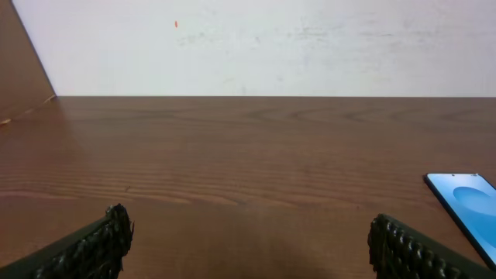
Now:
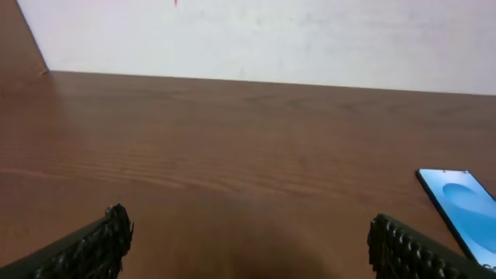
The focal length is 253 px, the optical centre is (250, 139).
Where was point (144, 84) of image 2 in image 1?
[148, 105]
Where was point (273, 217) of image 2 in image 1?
[280, 228]
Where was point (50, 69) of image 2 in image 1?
[58, 95]
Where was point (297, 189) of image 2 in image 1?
[302, 199]
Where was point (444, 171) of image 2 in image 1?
[453, 175]
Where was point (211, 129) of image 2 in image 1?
[214, 144]
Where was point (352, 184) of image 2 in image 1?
[358, 192]
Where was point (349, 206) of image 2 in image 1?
[357, 214]
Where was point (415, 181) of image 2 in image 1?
[423, 186]
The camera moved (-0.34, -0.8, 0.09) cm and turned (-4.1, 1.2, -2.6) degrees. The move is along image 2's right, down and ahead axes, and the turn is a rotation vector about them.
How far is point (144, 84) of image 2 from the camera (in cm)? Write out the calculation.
Match in image 1: (148, 105)
Lens distortion: small
With the camera's turn undone = (148, 105) rotated by (4.1, -1.2, 2.6) degrees = (143, 81)
Parallax in y = 81 − 84 = -3 px, too small to triangulate
Depth ≈ 58.4 cm
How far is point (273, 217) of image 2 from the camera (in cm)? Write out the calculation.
Match in image 1: (280, 228)
Lens distortion: small
With the camera's turn undone = (280, 228) rotated by (4.1, -1.2, 2.6) degrees = (270, 209)
Parallax in y = 209 − 217 = -8 px, too small to triangulate
Depth ≈ 29.6 cm
